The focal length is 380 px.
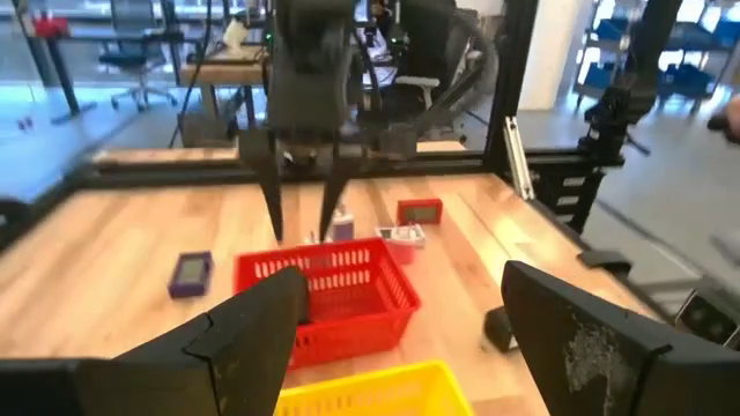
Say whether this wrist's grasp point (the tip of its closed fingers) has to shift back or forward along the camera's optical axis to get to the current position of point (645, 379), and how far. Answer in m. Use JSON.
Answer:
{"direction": "back", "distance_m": 0.052}

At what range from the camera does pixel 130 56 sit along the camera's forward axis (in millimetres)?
3886

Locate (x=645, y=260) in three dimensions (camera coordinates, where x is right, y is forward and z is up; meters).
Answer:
(1.396, 1.893, -0.251)

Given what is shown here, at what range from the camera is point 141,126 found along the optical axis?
137.34 inches

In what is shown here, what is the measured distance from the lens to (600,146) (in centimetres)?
73.4

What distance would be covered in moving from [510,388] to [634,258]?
2008 mm

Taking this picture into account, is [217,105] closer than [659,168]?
Yes

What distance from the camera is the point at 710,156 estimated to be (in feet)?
10.833

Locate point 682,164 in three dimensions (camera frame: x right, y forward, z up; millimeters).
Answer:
(2607, 3112, 394)

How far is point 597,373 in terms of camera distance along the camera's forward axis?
6.9cm

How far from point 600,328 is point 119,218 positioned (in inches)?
24.26

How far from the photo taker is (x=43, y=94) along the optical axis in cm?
395.8

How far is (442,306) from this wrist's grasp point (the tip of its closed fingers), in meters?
0.306

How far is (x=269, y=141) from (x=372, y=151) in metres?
0.085

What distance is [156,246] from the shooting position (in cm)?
47.5

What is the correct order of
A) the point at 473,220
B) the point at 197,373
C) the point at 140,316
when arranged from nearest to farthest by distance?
the point at 197,373
the point at 140,316
the point at 473,220

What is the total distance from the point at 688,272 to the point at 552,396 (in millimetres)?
2310

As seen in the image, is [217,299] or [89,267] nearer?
[217,299]

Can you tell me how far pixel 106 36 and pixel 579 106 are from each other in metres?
4.960

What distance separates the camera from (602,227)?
2.177m

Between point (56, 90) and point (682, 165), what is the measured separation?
6.132 metres

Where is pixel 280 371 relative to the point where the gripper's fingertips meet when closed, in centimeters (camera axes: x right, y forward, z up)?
(-3.2, -2.2, -1.8)

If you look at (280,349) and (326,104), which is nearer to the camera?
(280,349)

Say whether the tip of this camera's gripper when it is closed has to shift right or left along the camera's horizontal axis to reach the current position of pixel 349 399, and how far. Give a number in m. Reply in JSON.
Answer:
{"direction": "left", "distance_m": 0.025}

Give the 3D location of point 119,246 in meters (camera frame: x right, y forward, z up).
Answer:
(-0.322, 0.472, -0.045)

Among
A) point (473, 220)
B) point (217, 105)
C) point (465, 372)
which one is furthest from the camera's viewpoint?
point (217, 105)

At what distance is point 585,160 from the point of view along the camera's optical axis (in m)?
0.736
